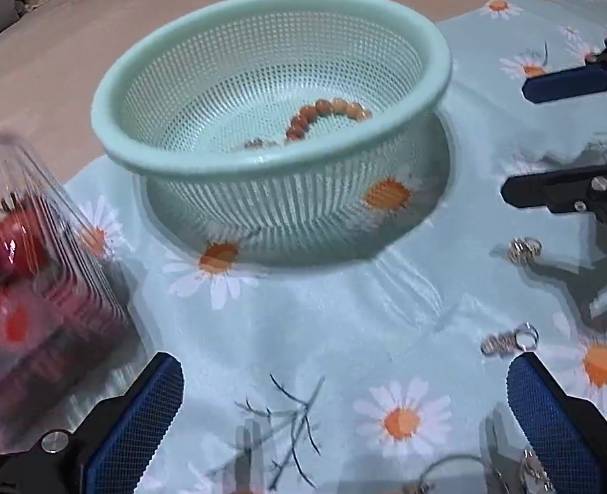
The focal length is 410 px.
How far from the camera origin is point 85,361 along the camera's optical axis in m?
0.183

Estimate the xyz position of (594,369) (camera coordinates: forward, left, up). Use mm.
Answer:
(152, -136, -59)

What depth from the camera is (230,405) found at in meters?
0.172

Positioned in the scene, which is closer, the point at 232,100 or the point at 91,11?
the point at 232,100

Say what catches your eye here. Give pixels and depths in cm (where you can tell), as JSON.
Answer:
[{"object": "daisy-print cloth", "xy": [278, 328], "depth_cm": 19.2}, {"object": "mint green mesh basket", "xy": [271, 0]}]

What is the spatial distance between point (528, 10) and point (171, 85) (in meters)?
0.392

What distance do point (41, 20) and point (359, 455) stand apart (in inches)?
40.68

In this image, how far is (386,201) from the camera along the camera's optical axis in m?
0.234

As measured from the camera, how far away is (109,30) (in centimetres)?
49.1

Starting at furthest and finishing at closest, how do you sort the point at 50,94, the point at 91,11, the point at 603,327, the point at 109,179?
the point at 91,11, the point at 50,94, the point at 109,179, the point at 603,327

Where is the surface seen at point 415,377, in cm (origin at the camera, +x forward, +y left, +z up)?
(17.0, -4.9, -5.8)

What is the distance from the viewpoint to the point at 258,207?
19.7cm

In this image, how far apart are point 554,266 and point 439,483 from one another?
12.8 centimetres

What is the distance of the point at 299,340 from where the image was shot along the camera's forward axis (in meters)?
0.187

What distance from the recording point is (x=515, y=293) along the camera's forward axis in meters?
0.186

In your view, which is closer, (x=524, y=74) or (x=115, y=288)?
(x=115, y=288)

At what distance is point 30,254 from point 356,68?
252 millimetres

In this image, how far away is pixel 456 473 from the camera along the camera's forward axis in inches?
5.52
